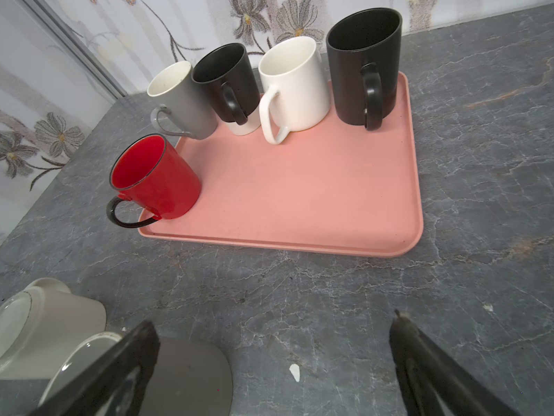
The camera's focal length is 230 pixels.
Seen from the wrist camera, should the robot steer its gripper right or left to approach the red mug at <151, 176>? left
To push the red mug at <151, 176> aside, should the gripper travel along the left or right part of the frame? left
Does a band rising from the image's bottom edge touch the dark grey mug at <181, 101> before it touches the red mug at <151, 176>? no
